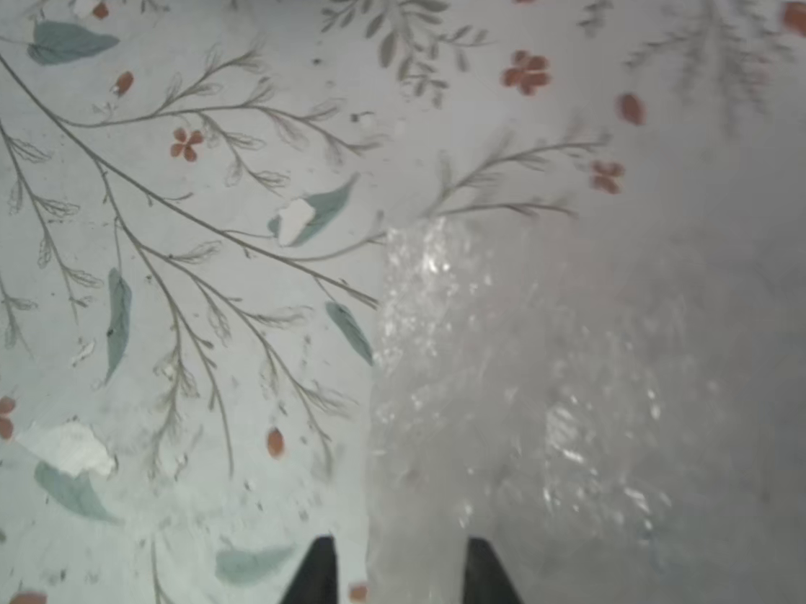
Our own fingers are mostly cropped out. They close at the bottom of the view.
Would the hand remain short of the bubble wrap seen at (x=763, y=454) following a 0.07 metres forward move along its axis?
No.
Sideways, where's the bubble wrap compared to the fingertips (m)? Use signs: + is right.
+0.116
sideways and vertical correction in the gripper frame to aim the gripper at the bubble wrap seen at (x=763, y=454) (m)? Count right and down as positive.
+0.116, +0.024
